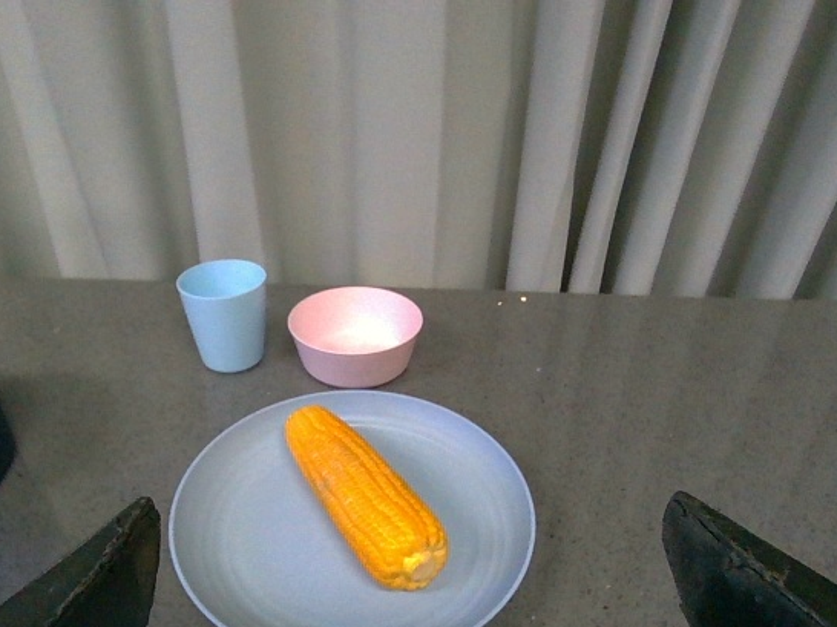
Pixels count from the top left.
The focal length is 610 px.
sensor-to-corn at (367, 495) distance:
358 mm.
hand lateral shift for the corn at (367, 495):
Left by 4 mm.
